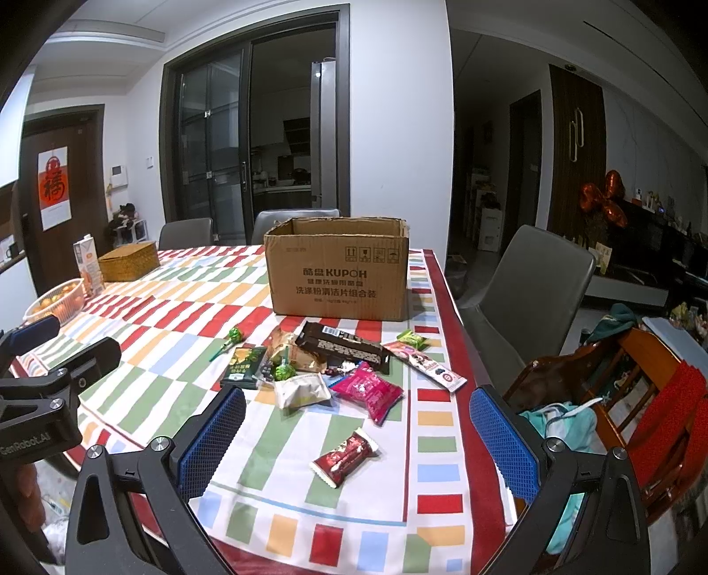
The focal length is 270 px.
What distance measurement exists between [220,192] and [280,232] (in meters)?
1.693

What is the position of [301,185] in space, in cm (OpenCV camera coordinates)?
(-80.0, -170.1, 356.7)

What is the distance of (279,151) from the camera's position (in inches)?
136.59

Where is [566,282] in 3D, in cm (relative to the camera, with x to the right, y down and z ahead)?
(54.1, -5.8, 55.5)

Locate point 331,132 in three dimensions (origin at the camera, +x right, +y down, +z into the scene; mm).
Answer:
(-164, -1082, 1460)

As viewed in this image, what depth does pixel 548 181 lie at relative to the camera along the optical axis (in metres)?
1.899

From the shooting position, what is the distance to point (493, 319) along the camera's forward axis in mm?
876

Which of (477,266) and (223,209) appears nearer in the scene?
(223,209)

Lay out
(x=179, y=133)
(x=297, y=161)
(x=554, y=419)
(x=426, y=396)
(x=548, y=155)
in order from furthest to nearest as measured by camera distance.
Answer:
(x=297, y=161)
(x=548, y=155)
(x=179, y=133)
(x=554, y=419)
(x=426, y=396)

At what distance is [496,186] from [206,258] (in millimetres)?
3745

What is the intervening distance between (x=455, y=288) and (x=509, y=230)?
178.2 centimetres

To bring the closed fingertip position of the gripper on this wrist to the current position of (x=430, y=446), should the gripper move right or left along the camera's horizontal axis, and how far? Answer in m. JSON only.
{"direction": "right", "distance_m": 0.073}

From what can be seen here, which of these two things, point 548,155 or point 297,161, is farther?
point 297,161

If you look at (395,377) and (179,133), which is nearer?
(395,377)

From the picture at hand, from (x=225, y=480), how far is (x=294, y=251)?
33.6cm

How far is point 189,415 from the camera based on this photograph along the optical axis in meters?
0.269

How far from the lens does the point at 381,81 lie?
1163 mm

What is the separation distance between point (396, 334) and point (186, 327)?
38.7 cm

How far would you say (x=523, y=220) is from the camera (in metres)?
2.650

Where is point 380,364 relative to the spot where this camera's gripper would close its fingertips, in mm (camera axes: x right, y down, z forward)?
(29, 42, 224)

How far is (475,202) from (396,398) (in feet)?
12.790

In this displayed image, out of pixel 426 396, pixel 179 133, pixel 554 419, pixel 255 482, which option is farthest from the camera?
pixel 179 133

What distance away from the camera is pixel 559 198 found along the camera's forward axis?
1.853 m

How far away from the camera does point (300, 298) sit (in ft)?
1.517

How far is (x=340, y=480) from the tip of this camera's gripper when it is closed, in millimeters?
149

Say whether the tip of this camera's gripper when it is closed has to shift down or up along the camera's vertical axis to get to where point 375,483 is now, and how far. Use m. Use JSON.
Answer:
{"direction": "down", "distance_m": 0.127}

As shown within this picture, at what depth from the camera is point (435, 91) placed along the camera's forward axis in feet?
3.755
